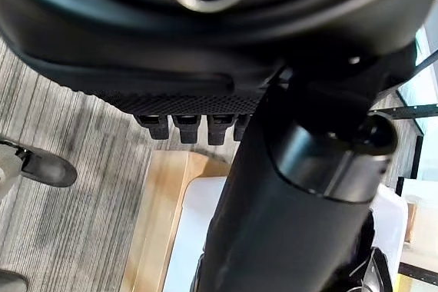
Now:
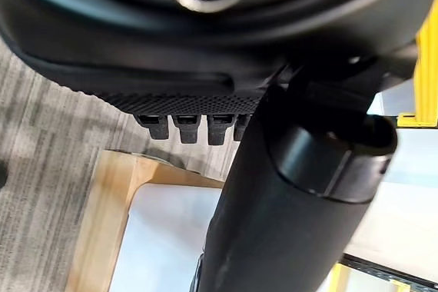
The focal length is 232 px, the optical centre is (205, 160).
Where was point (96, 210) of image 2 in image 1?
[150, 206]
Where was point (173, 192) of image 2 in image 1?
hidden
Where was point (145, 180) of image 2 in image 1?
[196, 174]
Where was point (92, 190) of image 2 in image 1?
[146, 187]
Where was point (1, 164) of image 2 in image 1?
[72, 164]
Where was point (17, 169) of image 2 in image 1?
[84, 168]
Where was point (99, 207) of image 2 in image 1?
[153, 202]
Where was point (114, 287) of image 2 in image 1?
[171, 275]
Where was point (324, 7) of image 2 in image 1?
on the gripper
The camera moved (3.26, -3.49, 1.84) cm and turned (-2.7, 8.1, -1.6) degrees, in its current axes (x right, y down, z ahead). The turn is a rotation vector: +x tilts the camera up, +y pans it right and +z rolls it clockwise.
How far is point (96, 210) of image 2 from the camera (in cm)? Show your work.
Match in image 1: (150, 206)
Lens distortion: small
Without the rotation = (150, 206) rotated by (2.7, -8.1, 1.6) degrees = (113, 194)
Parallax in x = 113 - 96 = 17 px
Pixels from centre = 113 - 205 = -92 px
Depth = (focal length * move right - pixels from centre * move ahead) / parallax = (232 * 3.26 - (-92) * 1.84) / 17 = (756.32 - (-169.28)) / 17 = 925.6 / 17 = 54.4 cm
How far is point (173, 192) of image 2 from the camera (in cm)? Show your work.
Match in image 1: hidden, so can't triangulate
Depth by eye ≈ 39.4 cm
